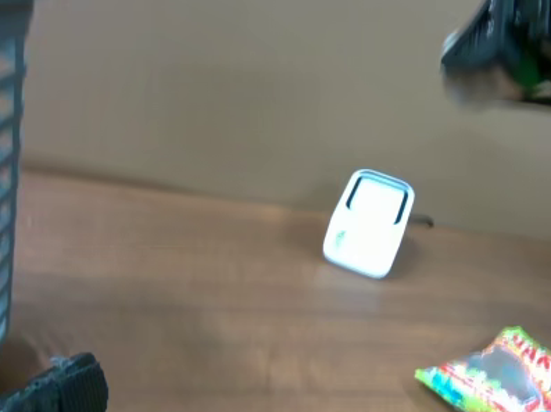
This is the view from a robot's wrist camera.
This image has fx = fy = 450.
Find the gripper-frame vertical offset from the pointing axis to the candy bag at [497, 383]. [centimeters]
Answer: 24.0 cm down
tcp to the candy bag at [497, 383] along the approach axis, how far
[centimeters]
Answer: 22.7 cm
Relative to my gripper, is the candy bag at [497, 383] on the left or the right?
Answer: right
